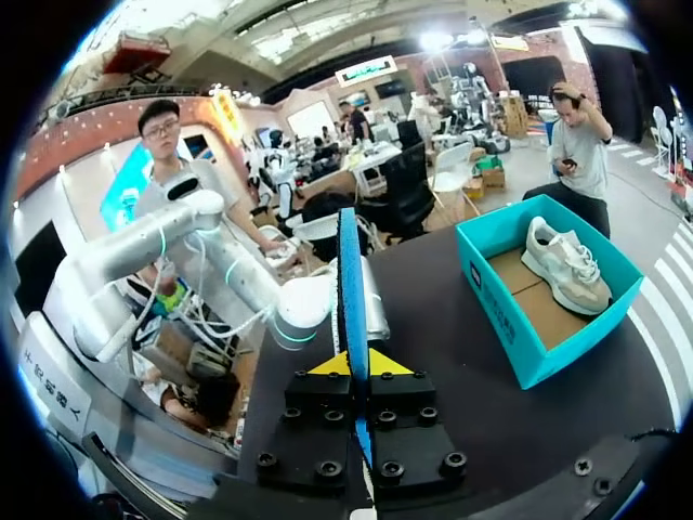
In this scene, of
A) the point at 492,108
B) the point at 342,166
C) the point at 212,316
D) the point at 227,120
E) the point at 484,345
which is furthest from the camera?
the point at 227,120

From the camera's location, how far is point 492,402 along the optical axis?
0.30 metres

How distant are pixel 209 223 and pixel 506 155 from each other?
412.8 centimetres

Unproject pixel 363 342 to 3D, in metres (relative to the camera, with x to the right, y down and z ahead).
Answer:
(0.001, 0.032, 0.092)

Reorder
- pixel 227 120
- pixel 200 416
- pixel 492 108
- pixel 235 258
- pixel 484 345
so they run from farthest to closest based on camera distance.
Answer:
pixel 227 120 > pixel 492 108 > pixel 200 416 > pixel 235 258 > pixel 484 345

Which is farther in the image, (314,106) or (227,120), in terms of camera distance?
(314,106)

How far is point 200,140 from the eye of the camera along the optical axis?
114.91 inches

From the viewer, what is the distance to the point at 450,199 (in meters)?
2.04

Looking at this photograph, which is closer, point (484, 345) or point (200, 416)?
point (484, 345)

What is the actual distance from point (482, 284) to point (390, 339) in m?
0.24

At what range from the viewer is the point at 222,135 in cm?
345.2

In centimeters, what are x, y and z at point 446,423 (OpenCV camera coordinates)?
(15.0, 27.6, 31.2)

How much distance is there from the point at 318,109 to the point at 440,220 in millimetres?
4911

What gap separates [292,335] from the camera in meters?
0.43

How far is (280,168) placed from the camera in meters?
2.53

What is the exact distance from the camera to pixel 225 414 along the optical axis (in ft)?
4.25

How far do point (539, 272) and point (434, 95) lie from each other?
599.0 cm

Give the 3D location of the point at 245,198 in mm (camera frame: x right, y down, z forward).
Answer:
(-2298, -1335, 3945)

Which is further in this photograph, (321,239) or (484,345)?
(321,239)

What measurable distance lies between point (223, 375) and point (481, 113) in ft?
16.84

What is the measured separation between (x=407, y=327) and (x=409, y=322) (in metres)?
0.02

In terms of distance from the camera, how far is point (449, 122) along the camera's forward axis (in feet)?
11.61

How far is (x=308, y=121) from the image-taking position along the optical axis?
16.591 feet
